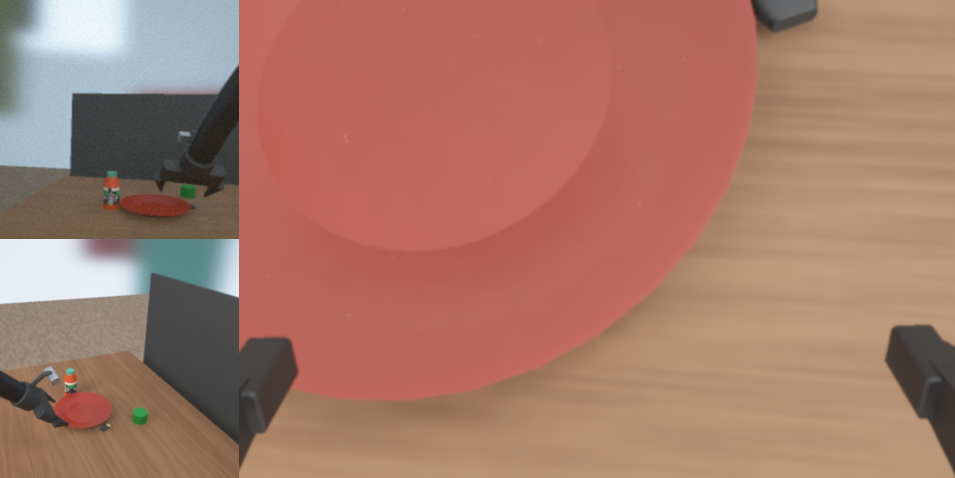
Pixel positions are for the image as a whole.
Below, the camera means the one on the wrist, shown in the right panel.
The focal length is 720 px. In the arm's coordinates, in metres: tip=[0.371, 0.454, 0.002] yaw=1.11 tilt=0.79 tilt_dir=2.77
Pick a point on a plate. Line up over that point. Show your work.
Plate: pixel (425, 140)
Spot straight below the gripper: (621, 386)
Error right in the picture ≈ -0.061 m
Error up in the picture ≈ 0.079 m
Picture right, in the arm's axes = (cos(yaw), sin(yaw)) = (cos(1.11), sin(1.11)) = (0.445, 0.896)
Picture up, in the arm's axes = (-sin(yaw), cos(yaw)) = (-0.896, 0.445)
Move = error right × picture right + error up × picture up = -0.061 × (0.445, 0.896) + 0.079 × (-0.896, 0.445) = (-0.098, -0.020) m
Goal = tip + move = (0.371, 0.454) + (-0.098, -0.020) = (0.273, 0.434) m
Length of the move = √((-0.098)² + (-0.020)²) = 0.100 m
Lined up already (within 0.02 m)? 0.100 ≥ 0.02, so no
